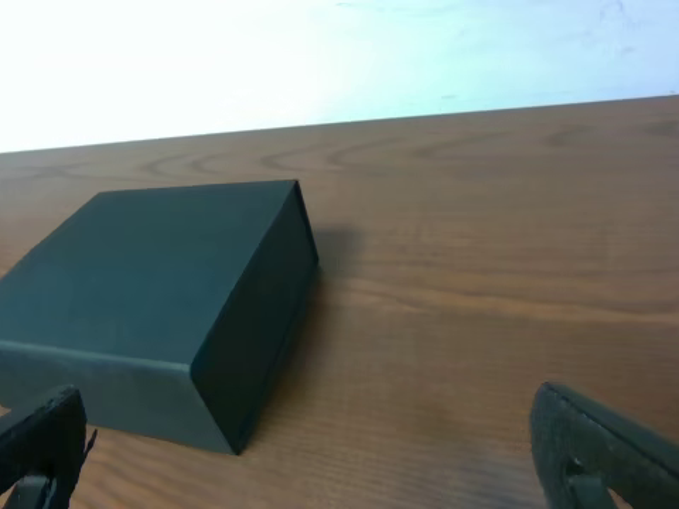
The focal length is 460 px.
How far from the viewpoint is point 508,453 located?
0.245 metres

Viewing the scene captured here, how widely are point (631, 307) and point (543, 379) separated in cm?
8.3

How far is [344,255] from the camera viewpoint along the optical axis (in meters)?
0.402

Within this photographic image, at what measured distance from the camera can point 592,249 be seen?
35.2 centimetres

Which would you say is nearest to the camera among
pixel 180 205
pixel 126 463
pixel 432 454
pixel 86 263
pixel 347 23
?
pixel 432 454

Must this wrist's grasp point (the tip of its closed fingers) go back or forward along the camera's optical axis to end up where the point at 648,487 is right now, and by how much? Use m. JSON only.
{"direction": "back", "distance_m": 0.028}

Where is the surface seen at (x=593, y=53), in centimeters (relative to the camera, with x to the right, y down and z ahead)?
(27.9, -22.3, 52.7)

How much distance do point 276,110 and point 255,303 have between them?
470 mm

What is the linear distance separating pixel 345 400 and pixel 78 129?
2.654 feet

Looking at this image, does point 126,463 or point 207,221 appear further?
point 207,221

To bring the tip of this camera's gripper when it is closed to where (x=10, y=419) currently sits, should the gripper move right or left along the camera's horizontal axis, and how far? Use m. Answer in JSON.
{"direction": "left", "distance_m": 0.047}

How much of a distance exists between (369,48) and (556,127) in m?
0.247

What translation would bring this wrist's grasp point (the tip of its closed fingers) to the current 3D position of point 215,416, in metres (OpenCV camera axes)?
(-0.059, 0.053, 0.149)

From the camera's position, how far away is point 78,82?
76.7 centimetres

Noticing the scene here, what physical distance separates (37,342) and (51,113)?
75.8cm

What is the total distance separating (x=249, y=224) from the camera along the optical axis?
0.311 metres

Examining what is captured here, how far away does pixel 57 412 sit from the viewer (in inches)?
3.23

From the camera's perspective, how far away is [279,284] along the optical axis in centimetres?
31.7

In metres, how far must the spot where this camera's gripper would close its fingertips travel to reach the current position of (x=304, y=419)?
0.198

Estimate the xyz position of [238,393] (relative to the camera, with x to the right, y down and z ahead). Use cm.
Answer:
(-6.0, 8.2, 26.5)

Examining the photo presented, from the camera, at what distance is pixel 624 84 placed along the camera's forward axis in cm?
53.5

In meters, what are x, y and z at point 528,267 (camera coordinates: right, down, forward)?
(0.138, 0.010, 0.349)

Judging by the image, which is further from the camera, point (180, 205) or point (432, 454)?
point (180, 205)

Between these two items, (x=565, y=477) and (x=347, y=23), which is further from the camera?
(x=347, y=23)

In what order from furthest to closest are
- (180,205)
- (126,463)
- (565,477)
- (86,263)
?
(180,205), (86,263), (126,463), (565,477)

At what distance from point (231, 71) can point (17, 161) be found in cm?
47.6

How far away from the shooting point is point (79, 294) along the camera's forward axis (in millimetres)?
283
